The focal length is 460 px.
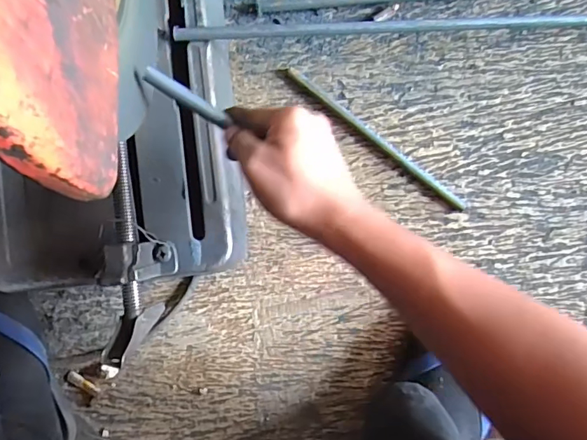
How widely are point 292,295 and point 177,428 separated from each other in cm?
19.9

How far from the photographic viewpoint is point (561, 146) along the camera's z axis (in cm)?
52.1

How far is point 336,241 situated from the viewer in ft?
0.96

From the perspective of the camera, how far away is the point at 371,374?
20.58 inches

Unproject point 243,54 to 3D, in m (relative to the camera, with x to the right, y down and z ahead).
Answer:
(-0.058, -0.190, 0.534)

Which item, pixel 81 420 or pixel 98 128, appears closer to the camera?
pixel 98 128

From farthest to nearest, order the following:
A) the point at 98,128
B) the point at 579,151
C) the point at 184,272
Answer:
the point at 579,151 > the point at 184,272 > the point at 98,128

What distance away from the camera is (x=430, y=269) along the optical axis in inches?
10.36

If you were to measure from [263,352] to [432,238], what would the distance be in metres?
0.23

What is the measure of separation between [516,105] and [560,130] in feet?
0.18

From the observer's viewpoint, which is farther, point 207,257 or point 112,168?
point 207,257

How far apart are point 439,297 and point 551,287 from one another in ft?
1.08

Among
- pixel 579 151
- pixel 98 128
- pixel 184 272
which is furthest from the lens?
pixel 579 151

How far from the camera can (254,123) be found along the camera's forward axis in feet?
1.08

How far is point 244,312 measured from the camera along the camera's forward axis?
52.8 cm

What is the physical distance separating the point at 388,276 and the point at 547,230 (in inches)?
12.98

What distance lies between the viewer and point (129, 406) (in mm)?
529

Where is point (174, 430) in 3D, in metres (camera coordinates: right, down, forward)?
(-0.135, 0.238, 0.528)

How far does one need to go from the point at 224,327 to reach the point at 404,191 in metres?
0.26

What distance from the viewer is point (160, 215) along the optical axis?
1.507 ft

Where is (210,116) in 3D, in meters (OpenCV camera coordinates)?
(-0.062, -0.077, 0.348)

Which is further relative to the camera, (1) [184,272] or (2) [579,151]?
(2) [579,151]

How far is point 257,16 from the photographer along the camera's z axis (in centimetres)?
52.9
